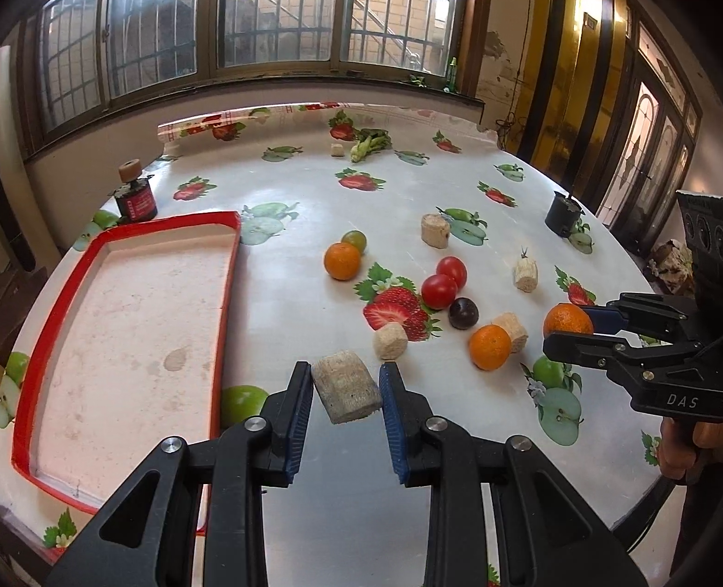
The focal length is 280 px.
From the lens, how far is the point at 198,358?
189 mm

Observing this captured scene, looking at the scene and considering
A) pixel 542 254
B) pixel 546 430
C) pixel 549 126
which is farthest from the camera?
pixel 549 126

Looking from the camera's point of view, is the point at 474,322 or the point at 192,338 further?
the point at 474,322

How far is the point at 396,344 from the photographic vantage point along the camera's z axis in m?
0.202

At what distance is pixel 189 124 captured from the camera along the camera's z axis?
414mm

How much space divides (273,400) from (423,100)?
58.55 inches

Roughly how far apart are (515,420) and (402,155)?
0.527 metres

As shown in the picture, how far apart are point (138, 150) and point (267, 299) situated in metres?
1.506

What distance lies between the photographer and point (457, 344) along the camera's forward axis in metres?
0.231

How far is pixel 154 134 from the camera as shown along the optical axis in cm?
97.0

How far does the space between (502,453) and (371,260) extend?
0.780ft

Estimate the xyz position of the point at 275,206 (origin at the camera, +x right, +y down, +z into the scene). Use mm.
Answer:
(-111, -114, 348)

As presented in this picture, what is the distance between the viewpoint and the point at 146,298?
218mm

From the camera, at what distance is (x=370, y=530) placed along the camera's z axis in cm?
12.6

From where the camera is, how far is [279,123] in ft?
1.748

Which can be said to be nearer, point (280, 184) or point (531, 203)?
point (280, 184)

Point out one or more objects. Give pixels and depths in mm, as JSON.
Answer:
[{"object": "red-rimmed tray", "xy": [228, 290], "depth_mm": 211}, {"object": "green fruit", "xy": [355, 240], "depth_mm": 279}, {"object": "black cup", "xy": [563, 216], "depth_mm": 388}, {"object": "leafy vegetable", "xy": [371, 144], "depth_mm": 513}, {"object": "dark plum", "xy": [463, 313], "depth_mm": 230}, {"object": "dark red jar", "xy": [136, 202], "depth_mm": 280}]

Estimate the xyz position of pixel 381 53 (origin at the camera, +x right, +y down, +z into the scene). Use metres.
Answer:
(0.127, -1.267, 1.106)
